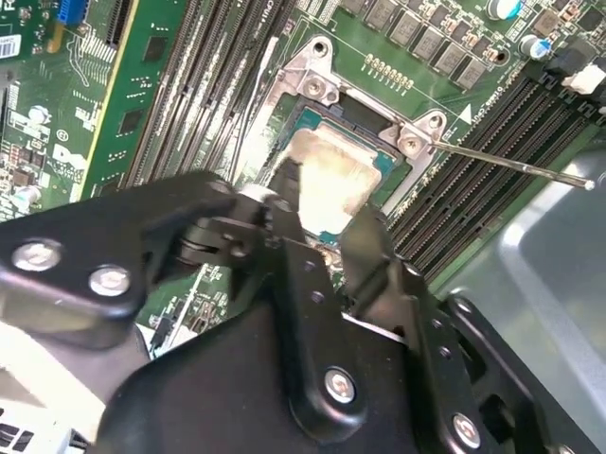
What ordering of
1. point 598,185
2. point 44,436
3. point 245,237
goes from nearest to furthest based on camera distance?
point 245,237 < point 598,185 < point 44,436

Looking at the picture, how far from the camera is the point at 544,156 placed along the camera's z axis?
160 mm

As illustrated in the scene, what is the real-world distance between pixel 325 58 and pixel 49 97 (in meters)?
0.117

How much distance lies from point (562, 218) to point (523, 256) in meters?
0.023

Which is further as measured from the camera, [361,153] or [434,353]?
[361,153]

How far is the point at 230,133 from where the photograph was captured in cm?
16.2

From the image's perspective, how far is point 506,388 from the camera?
3.68 inches

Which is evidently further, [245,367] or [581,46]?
[581,46]

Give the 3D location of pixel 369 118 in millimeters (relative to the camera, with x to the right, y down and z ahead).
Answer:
(29, -44, 156)

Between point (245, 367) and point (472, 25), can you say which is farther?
point (472, 25)

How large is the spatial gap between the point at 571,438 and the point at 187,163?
0.525 ft

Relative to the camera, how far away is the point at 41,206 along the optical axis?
0.616 feet

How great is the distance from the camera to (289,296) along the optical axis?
7.7 centimetres

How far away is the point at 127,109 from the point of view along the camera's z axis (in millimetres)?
136

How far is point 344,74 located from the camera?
5.81 inches

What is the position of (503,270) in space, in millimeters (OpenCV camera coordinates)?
(95, 21, 175)

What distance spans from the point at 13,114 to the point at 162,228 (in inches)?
5.20

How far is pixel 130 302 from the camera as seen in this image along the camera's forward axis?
0.203 feet

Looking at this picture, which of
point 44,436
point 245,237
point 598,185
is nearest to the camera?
point 245,237

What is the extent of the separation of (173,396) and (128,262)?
2.7cm

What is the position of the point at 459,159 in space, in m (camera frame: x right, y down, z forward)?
(0.068, -0.028, 0.160)

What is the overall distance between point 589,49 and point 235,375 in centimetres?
15.7

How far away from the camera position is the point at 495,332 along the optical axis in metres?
0.109
